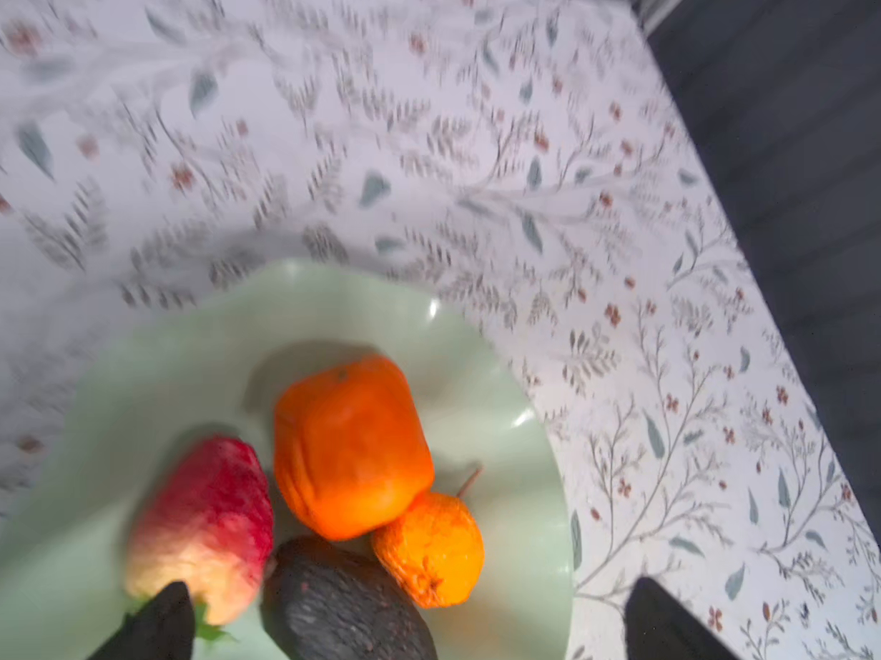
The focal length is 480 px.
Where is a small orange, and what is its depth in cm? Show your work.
Pixel: (429, 548)
Edge pixels: (399, 583), (475, 521)
Apparent size = √((475 - 399)² + (583 - 521)²) = 98 px
Physical size ≈ 4.3 cm
Distance = focal length × physical size / apparent size = 480 × 4.3 / 98 = 21.1 cm
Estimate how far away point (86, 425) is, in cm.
17.0
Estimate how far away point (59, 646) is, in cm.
15.5
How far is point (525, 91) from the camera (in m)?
0.424
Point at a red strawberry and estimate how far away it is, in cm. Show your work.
Pixel: (204, 526)
Edge pixels: (149, 505), (271, 550)
Apparent size = √((271 - 149)² + (550 - 505)²) = 130 px
Physical size ≈ 4.9 cm
Distance = focal length × physical size / apparent size = 480 × 4.9 / 130 = 18.1 cm
